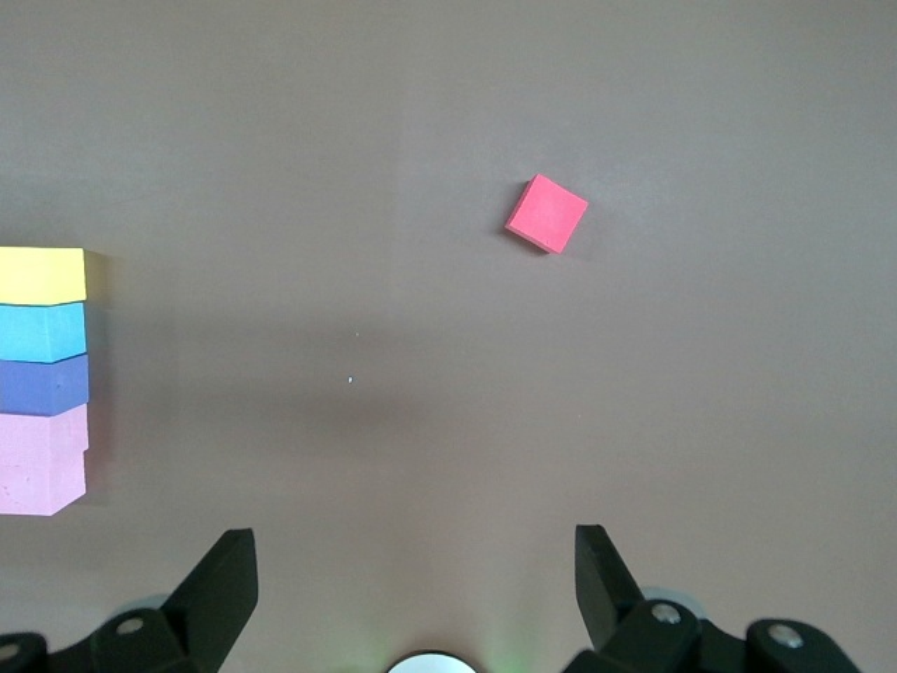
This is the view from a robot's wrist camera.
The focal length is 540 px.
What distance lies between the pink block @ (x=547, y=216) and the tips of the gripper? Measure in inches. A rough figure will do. Roughly 18in.
